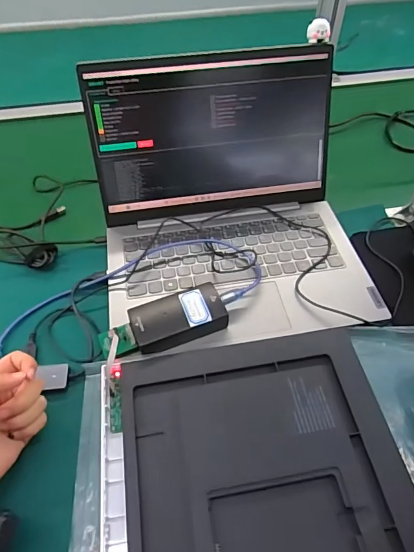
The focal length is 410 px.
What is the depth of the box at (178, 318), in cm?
45.4
